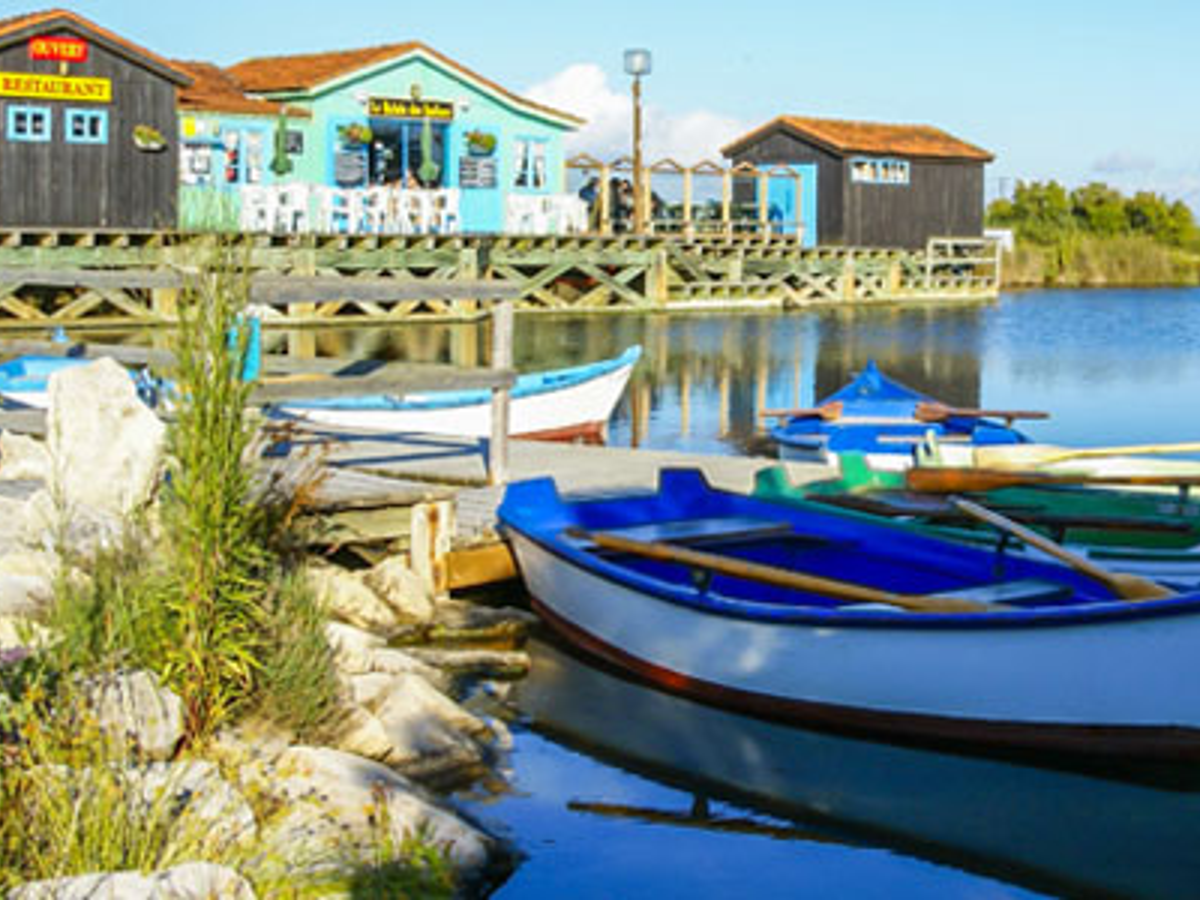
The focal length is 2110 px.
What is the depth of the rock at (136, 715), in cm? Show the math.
Opposite edges: (90, 711), (186, 711)
Actual size ≈ 28.8 cm
Size in the image = 186 − 90 = 96 px
Depth = focal length × actual size ÷ size in the image = 2110 × 28.8 ÷ 96 = 633.0 cm
